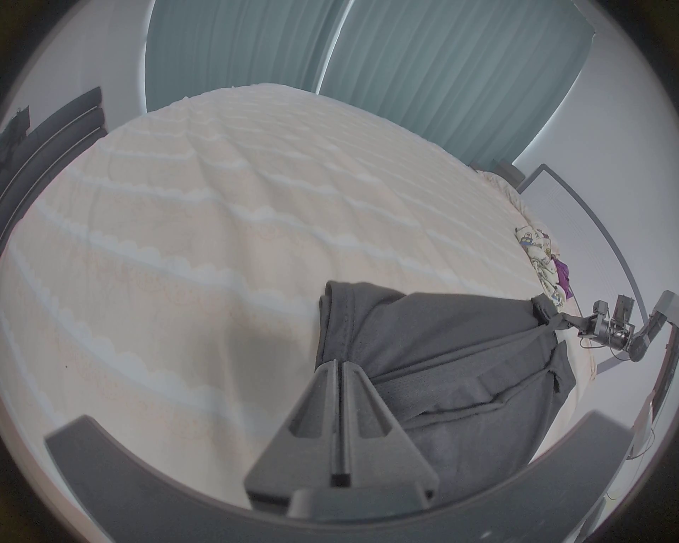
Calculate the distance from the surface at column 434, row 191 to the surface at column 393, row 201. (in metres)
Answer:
I'd say 0.190 metres.
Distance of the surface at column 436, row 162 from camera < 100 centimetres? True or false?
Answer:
True.
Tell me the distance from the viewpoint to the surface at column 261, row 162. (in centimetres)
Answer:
21.5 centimetres or so.
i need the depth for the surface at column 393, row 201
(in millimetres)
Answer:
The camera is 266 millimetres from the surface at column 393, row 201.
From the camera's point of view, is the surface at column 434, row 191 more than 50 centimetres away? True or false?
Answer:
False.
